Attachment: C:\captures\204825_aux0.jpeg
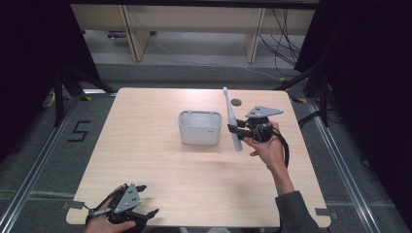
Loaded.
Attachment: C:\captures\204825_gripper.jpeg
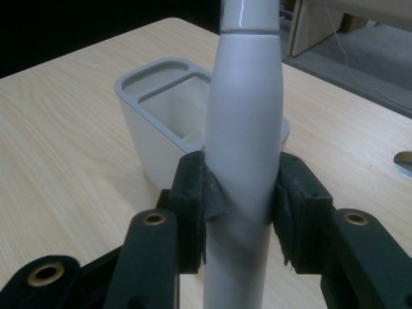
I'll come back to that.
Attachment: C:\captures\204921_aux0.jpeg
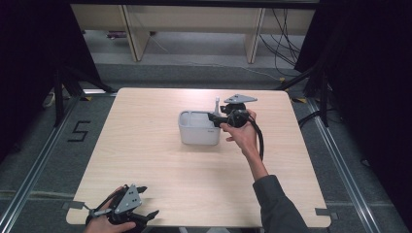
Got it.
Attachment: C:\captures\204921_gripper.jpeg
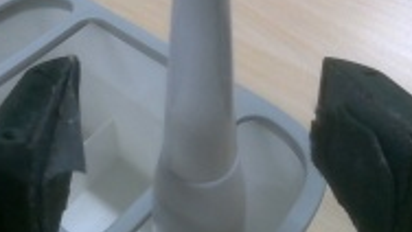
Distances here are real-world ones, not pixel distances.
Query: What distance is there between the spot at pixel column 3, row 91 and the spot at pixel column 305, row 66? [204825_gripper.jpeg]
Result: 162.2 cm or so.
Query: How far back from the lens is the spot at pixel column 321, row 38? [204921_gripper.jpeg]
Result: Maybe 34.9 cm.
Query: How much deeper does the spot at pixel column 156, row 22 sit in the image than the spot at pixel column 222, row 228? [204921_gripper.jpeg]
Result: About 23.9 cm further away.
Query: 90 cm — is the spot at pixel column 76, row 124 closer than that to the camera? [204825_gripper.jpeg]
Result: Yes
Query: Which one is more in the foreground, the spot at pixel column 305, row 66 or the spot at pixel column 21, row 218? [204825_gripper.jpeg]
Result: The spot at pixel column 21, row 218 is closer to the camera.
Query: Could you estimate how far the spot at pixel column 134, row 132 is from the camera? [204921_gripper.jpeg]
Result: About 24.2 cm from the camera.
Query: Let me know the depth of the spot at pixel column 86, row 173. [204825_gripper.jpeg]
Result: Depth: 32.5 cm.
